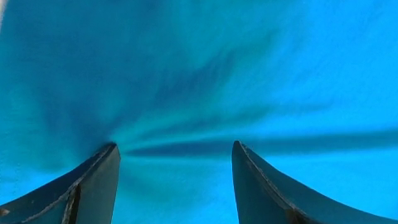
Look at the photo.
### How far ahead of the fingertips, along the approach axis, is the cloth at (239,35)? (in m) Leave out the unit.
0.035

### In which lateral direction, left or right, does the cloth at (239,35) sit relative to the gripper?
right

